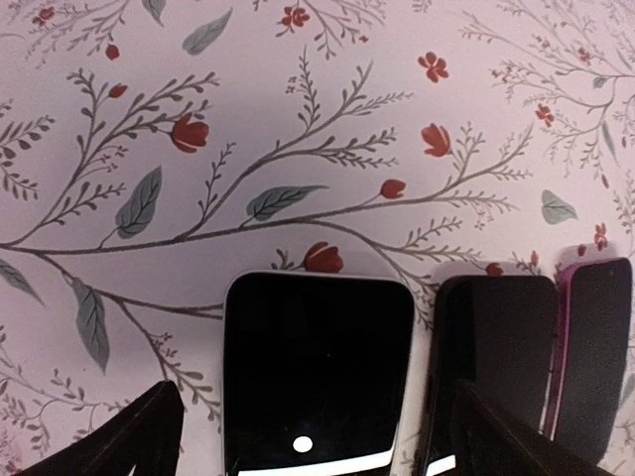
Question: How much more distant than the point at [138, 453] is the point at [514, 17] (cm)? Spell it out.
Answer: nine centimetres

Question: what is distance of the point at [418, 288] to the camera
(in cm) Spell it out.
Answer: thirteen centimetres

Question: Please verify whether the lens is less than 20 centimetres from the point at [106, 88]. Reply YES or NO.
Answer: YES

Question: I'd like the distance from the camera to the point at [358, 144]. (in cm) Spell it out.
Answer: fourteen centimetres

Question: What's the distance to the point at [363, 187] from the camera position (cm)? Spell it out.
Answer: thirteen centimetres

